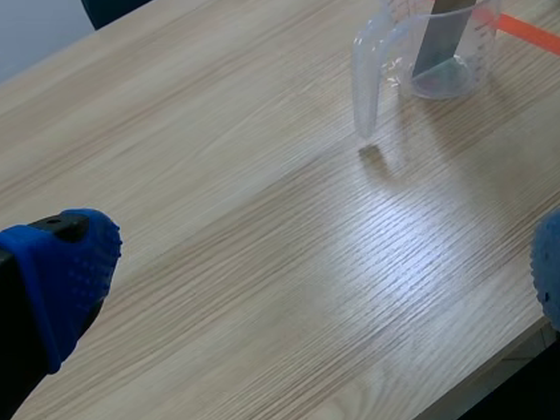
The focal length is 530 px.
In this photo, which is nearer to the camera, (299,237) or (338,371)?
(338,371)

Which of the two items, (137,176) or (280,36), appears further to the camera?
(280,36)

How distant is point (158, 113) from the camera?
504mm

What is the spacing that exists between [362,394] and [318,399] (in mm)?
25

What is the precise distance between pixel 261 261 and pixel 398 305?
9.9 centimetres

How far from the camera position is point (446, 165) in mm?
373

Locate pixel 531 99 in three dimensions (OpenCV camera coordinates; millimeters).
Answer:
(191, -85, 394)

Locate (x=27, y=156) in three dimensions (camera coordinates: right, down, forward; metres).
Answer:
(-0.249, -0.053, 0.515)

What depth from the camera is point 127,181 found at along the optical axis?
452mm

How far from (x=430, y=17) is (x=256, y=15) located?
0.913 ft

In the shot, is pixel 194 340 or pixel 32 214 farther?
pixel 32 214

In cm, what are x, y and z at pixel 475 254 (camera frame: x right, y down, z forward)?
(12.1, 2.8, 32.3)

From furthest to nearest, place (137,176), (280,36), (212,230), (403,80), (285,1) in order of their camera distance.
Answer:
(285,1) > (280,36) > (137,176) > (403,80) > (212,230)

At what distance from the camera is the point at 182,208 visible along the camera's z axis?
1.360ft

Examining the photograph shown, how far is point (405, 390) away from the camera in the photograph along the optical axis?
0.282 meters

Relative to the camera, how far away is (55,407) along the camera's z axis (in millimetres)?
329

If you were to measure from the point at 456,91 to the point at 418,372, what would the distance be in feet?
0.754

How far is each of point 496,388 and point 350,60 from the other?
1.128 feet

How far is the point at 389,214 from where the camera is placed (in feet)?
1.179

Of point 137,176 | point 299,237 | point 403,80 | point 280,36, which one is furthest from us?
point 280,36

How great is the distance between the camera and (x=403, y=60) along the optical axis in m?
0.405

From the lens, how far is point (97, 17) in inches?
25.91

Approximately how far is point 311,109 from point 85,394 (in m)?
0.280
